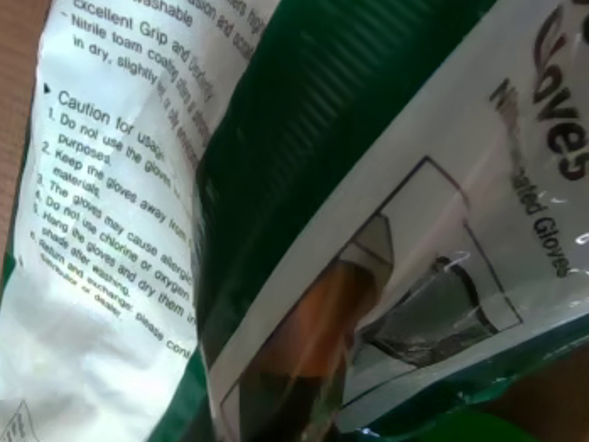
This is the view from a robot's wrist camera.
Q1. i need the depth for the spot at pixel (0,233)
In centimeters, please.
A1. The spot at pixel (0,233) sits about 17.6 cm away.

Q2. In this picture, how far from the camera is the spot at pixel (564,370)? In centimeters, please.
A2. Looks like 17.7 cm.

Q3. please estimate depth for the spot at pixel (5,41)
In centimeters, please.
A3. Depth: 15.7 cm.

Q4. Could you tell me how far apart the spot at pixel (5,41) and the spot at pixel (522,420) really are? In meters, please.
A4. About 0.201 m apart.

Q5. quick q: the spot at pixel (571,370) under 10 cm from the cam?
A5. No.

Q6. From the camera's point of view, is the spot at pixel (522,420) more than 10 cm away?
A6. Yes.

